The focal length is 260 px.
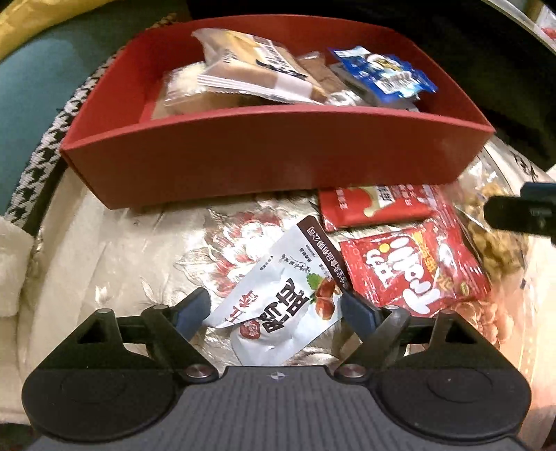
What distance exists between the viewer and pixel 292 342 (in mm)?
137

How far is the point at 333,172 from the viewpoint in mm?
156

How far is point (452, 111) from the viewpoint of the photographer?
0.519ft

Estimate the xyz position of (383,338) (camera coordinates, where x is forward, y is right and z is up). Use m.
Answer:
(0.075, 0.035, -0.034)

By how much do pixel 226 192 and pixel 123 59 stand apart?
6.14 inches

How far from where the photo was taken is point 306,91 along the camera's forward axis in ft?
0.514

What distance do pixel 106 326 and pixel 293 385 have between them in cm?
6.7

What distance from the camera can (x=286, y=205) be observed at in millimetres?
177

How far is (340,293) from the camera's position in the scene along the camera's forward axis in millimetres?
144

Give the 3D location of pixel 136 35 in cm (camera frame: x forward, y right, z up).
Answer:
(16.9, -13.7, 19.4)

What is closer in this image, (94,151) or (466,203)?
(94,151)

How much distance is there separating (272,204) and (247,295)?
69mm

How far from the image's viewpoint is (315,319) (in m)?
0.139

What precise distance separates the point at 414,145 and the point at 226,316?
14.8cm

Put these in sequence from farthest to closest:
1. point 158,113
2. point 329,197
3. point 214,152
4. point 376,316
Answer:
1. point 158,113
2. point 329,197
3. point 214,152
4. point 376,316

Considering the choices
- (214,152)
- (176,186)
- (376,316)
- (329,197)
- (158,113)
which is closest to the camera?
(376,316)

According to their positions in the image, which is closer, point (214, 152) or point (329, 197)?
point (214, 152)

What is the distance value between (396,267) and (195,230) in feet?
0.434

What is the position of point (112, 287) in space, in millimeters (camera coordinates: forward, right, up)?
(156, -117, -38)

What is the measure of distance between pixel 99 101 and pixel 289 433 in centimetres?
20.2

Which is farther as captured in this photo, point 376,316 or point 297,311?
point 297,311

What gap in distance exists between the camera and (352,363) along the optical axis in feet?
0.206

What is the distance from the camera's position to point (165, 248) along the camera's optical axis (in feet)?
0.545
